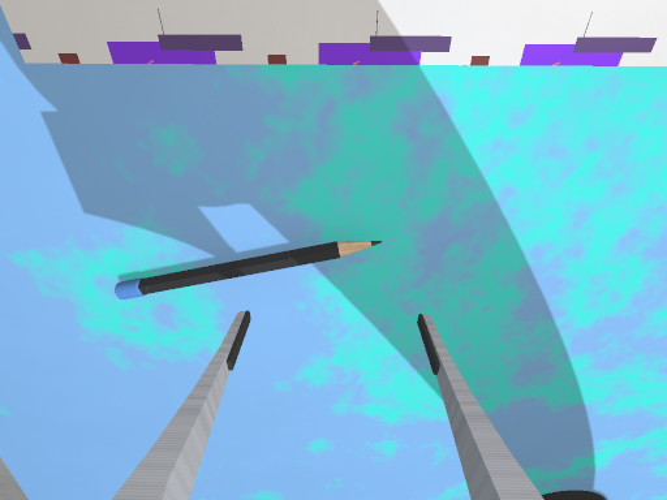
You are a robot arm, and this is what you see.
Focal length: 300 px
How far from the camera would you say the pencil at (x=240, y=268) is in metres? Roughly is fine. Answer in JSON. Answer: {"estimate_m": 0.13}
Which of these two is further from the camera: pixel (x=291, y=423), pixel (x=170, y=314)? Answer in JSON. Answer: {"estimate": "pixel (x=291, y=423)"}
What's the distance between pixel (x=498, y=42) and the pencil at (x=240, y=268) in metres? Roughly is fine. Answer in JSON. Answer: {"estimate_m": 0.12}
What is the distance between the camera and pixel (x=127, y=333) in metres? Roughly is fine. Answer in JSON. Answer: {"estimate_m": 0.15}
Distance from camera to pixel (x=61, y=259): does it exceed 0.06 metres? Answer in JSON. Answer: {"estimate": true}
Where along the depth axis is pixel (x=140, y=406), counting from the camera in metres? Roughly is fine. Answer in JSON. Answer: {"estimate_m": 0.18}
